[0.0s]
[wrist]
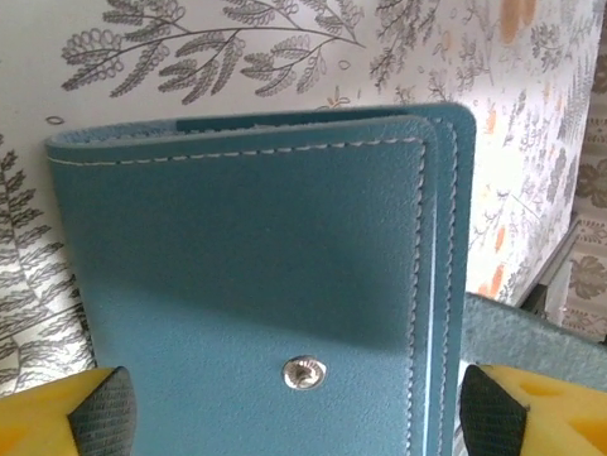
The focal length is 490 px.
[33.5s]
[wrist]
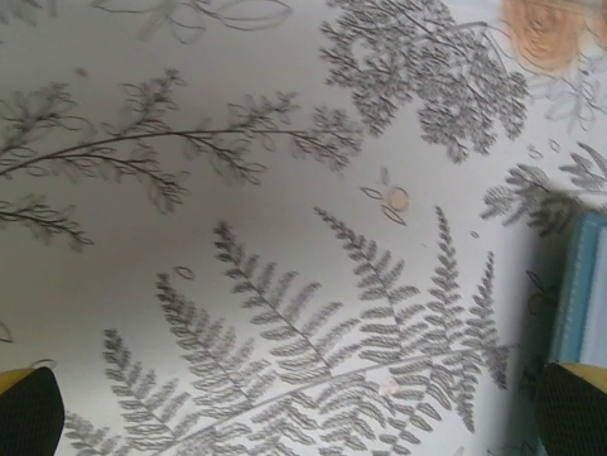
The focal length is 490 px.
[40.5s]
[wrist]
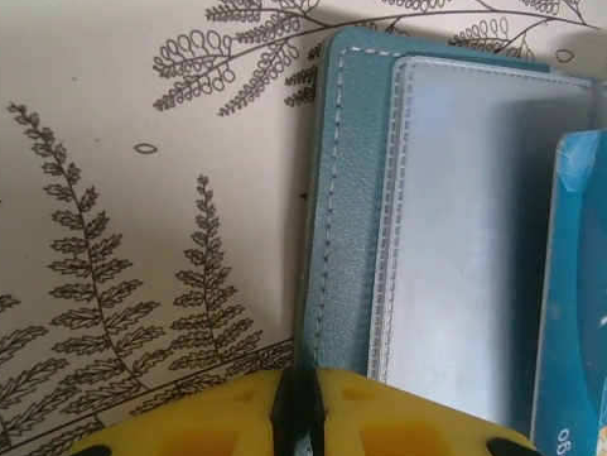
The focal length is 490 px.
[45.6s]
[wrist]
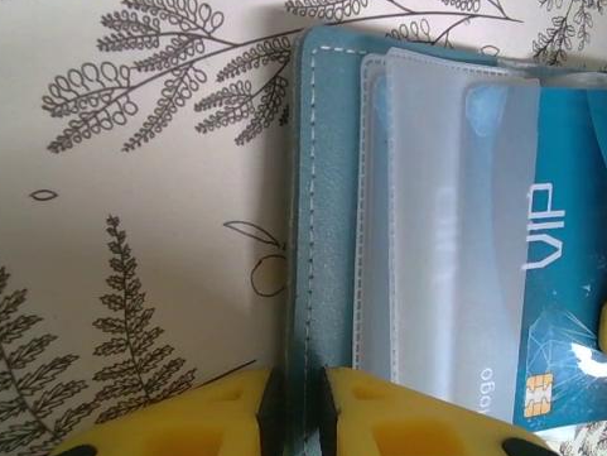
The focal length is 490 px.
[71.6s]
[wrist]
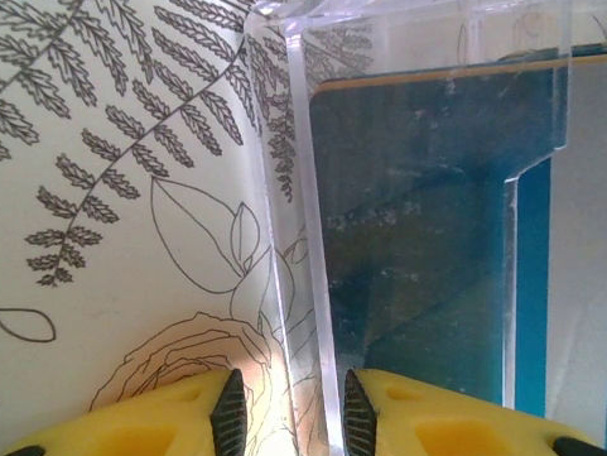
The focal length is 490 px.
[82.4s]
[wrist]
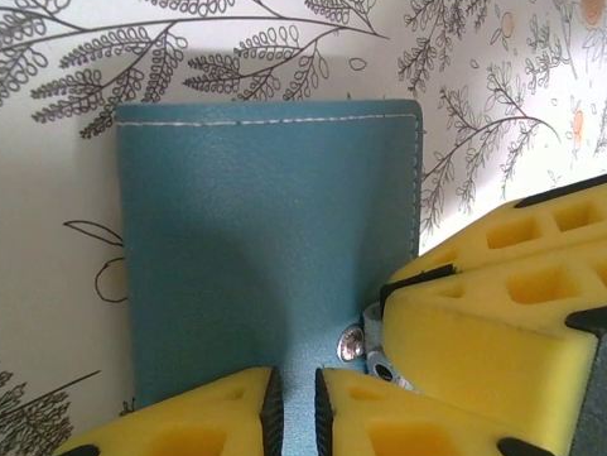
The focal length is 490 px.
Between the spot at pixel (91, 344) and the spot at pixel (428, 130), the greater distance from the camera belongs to the spot at pixel (428, 130).
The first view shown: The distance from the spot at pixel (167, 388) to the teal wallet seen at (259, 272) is 4 cm.
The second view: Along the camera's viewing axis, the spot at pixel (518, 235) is 18 cm out.
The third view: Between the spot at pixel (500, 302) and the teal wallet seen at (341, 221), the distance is 4 cm.
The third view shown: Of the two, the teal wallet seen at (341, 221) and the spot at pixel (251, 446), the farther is the teal wallet seen at (341, 221).
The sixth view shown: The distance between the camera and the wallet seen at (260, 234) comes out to 9 cm.
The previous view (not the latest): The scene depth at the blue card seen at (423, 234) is 8 cm.
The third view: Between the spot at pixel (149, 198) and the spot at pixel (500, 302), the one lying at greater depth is the spot at pixel (500, 302).
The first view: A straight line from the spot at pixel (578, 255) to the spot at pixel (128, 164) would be 74 cm long.
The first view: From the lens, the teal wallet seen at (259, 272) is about 9 cm away.
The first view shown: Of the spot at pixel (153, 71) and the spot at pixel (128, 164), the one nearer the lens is the spot at pixel (128, 164).
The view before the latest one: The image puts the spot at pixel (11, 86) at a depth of 6 cm.
